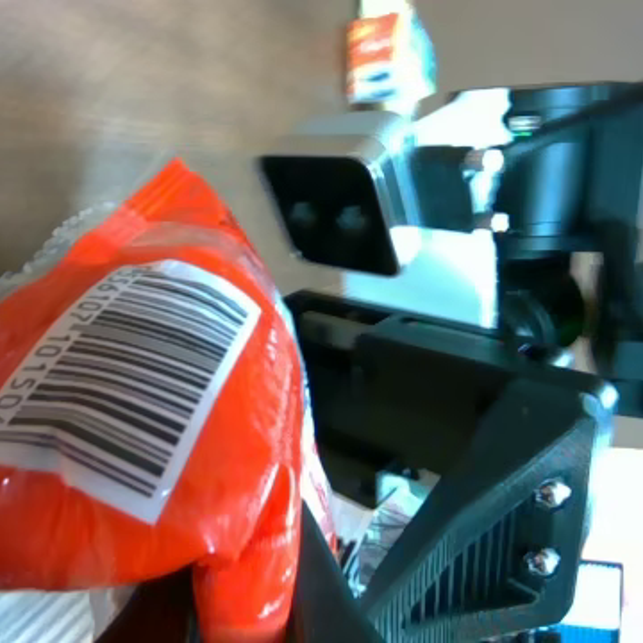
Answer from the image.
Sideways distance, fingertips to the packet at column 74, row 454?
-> 2.0 centimeters left
